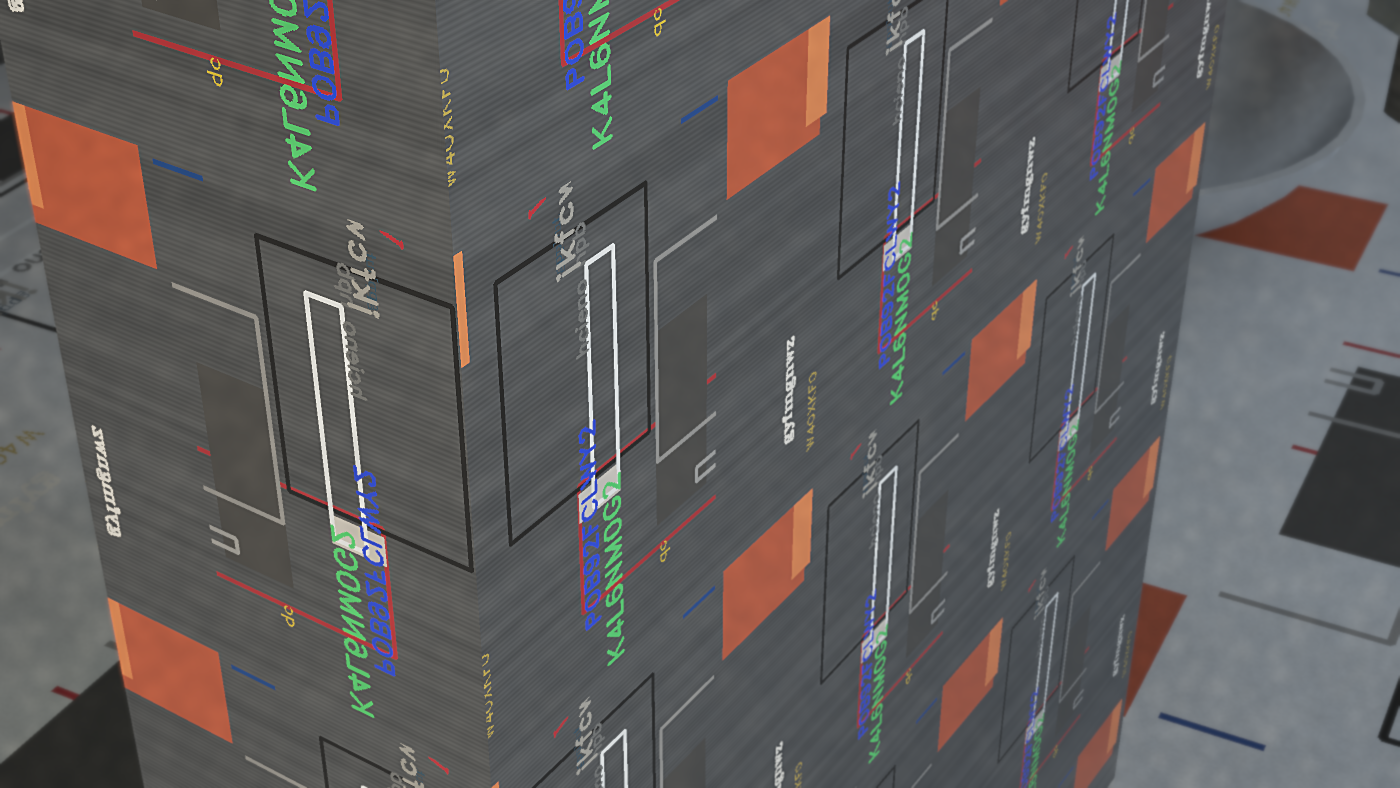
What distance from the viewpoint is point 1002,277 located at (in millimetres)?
285

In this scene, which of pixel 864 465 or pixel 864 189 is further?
pixel 864 465

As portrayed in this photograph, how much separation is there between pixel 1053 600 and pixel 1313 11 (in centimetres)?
45.8

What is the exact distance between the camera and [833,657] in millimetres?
276

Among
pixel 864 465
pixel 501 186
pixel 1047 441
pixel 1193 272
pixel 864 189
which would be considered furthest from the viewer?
pixel 1193 272

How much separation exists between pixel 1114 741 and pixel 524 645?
0.228m

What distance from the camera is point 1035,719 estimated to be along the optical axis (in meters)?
0.361

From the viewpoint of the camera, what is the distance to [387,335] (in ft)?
0.616

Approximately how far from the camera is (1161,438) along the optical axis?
373 millimetres

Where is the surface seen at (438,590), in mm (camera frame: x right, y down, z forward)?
(-25, 19, 201)

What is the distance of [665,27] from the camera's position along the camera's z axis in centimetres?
19.5

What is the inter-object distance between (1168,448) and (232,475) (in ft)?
1.132

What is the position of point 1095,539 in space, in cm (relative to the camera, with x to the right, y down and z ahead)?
(6.7, 2.5, 35.8)

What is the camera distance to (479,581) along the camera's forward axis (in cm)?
19.7

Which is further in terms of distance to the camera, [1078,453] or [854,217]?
[1078,453]

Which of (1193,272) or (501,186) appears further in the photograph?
(1193,272)

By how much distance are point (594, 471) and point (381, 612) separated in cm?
2.5

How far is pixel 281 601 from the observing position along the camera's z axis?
0.712ft

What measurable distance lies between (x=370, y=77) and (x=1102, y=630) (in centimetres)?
23.8

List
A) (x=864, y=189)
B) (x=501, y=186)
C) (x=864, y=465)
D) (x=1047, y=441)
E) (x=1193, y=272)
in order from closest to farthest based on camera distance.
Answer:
(x=501, y=186) → (x=864, y=189) → (x=864, y=465) → (x=1047, y=441) → (x=1193, y=272)

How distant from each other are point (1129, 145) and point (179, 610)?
0.157m

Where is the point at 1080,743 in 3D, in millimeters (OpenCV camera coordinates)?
(70, 64, 390)

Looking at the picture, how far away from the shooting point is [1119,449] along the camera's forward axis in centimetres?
35.4
